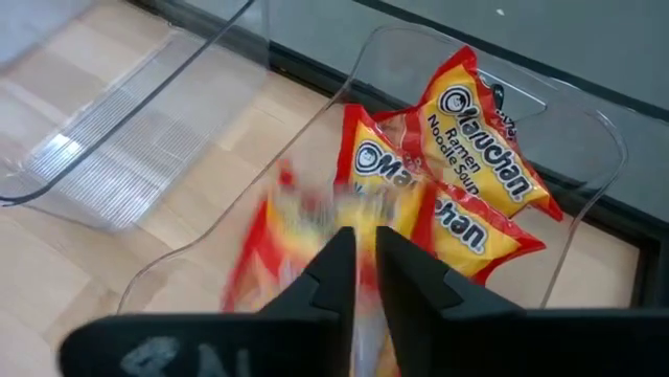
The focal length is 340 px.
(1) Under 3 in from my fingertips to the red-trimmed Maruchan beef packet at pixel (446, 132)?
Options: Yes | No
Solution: No
